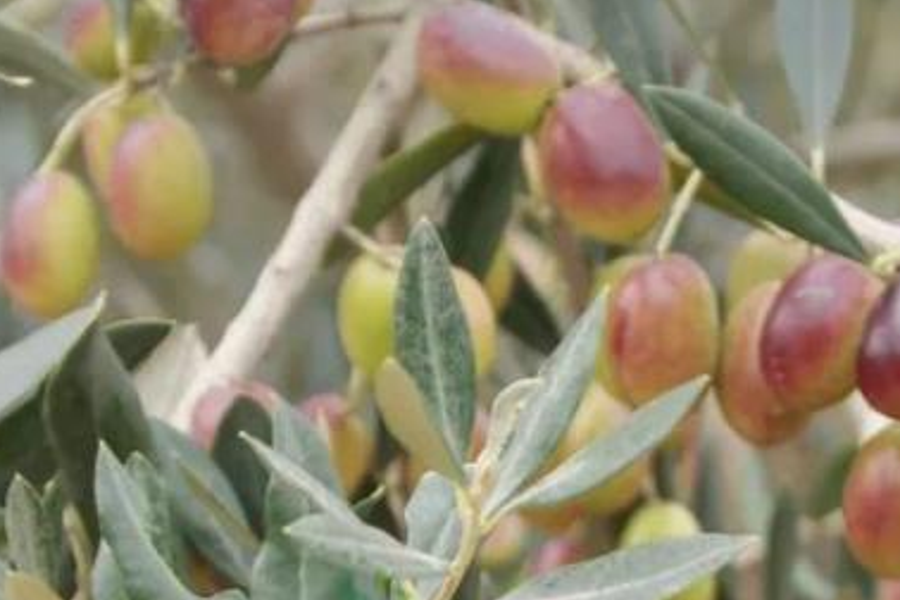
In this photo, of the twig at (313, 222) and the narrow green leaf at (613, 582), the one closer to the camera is the narrow green leaf.
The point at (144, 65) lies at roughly 24.4 in from the camera.
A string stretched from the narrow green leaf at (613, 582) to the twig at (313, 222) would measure 4.9 in.
